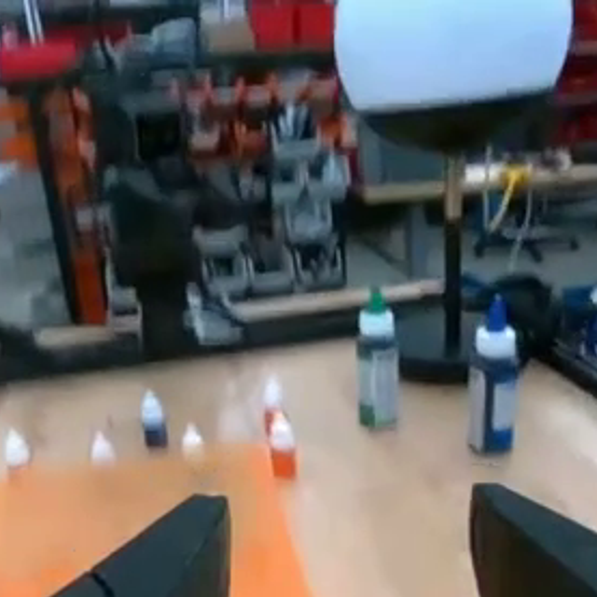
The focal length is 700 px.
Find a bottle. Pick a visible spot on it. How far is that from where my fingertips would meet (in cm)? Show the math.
Where the fingertips would meet: at (353, 507), depth ≈ 10.9 cm
Bottle: at (494, 341), depth ≈ 50.8 cm
Forward = object depth - fingertip depth = 50.8 - 10.9 = 39.9 cm
Right of the fingertips ≈ 14.2 cm
Down from the fingertips ≈ -5.3 cm
Straight-line distance = sqrt(forward^2 + right^2 + down^2) = sqrt(39.9^2 + 14.2^2 + (-5.3)^2) = 42.7 cm
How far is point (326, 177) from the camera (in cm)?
234.1
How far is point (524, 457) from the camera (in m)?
0.529
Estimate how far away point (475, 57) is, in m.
0.539
